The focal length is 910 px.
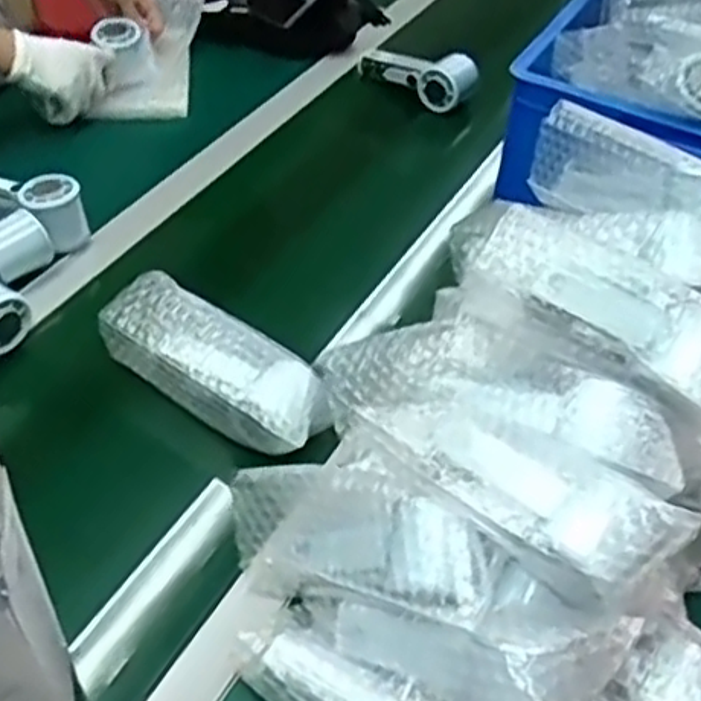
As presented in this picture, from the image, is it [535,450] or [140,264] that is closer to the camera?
[535,450]

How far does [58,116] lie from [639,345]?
0.75 meters

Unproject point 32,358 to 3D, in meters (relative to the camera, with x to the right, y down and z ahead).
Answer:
(-0.308, 0.008, 0.887)

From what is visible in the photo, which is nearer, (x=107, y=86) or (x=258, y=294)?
(x=107, y=86)

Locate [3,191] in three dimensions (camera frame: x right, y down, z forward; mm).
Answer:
(-338, -155, 894)

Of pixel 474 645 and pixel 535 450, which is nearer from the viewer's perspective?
pixel 474 645

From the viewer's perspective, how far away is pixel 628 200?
727 mm

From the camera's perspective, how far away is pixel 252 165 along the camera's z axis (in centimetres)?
178.7

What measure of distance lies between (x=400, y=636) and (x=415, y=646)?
0.037ft

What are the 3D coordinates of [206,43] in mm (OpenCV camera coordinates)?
(-194, -413, 1234)

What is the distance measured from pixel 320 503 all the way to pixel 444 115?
0.67 m

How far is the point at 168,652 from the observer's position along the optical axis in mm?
620

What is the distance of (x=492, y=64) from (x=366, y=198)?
1.616 ft

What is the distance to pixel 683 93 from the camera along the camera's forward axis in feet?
2.61

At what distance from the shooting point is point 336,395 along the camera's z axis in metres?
0.72

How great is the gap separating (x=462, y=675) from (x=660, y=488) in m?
0.16

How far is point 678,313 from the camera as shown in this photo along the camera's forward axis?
1.842 ft

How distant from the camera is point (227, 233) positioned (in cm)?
192.5

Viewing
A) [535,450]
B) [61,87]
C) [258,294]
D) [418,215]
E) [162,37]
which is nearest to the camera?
[535,450]

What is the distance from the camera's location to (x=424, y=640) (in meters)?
0.52

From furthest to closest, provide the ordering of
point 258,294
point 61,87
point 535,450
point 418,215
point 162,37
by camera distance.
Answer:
point 258,294
point 418,215
point 162,37
point 61,87
point 535,450

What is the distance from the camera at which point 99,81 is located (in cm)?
104.1

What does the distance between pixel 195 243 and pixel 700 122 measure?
129.5 cm
